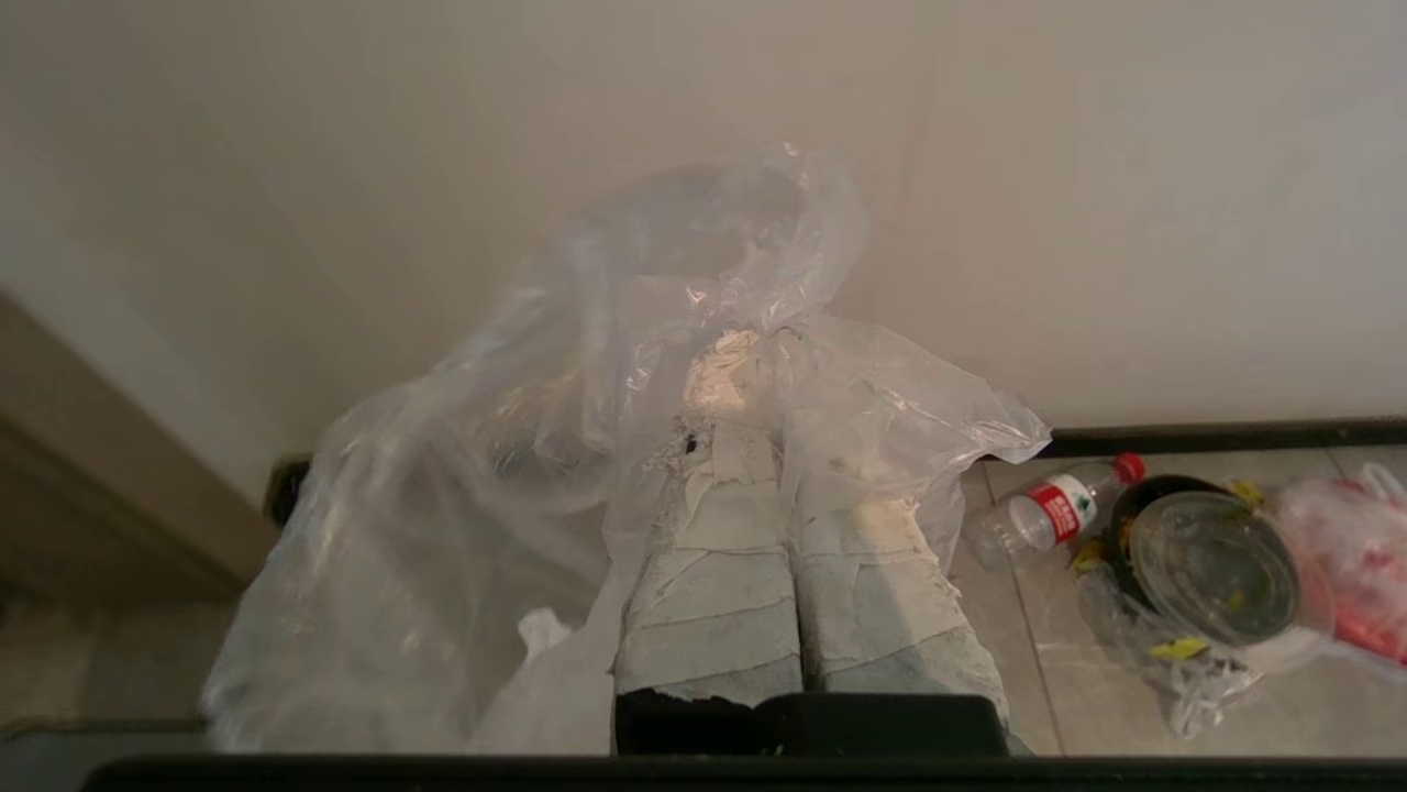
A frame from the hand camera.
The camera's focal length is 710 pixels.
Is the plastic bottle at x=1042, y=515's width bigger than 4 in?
No.

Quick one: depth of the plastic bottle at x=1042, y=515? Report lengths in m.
It's 0.728 m away.

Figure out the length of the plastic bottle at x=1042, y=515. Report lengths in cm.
Probably 21.1 cm.

